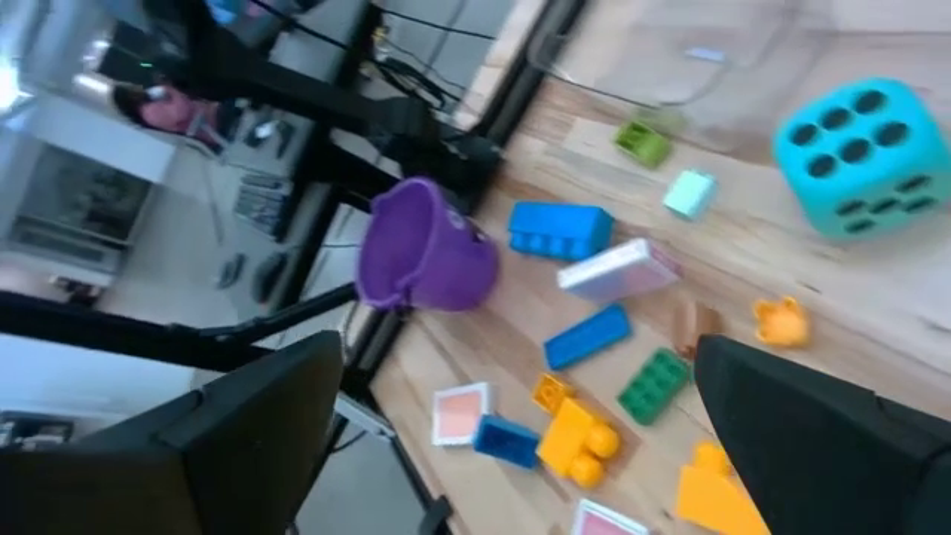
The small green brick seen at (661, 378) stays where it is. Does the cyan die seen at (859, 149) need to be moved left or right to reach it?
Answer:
Left.
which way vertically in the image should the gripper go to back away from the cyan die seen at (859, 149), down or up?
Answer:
Down.
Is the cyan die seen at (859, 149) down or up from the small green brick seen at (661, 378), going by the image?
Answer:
Up.
